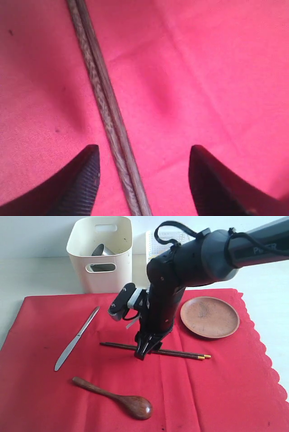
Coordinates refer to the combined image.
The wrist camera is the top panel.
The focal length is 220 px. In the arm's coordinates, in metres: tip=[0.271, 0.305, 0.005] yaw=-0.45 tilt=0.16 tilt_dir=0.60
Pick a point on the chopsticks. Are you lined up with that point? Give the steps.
Chopsticks: at (104, 103)
Spot straight below the gripper: (143, 147)
Error right in the image: about -0.023 m
Error up in the image: about 0.028 m
Image right, in the arm's axes = (cos(yaw), sin(yaw)) = (cos(-0.45), sin(-0.45)) = (0.900, -0.435)
Image up, in the arm's axes = (-sin(yaw), cos(yaw)) = (0.435, 0.900)
Move = error right * image right + error up * image up = -0.023 * (0.900, -0.435) + 0.028 * (0.435, 0.900) = (-0.009, 0.035) m
Goal = tip + move = (0.271, 0.305) + (-0.009, 0.035) = (0.262, 0.340) m
Length of the move = sqrt((-0.009)^2 + 0.035^2) = 0.036 m
Lined up (within 0.02 m)? 0.036 >= 0.02, so no
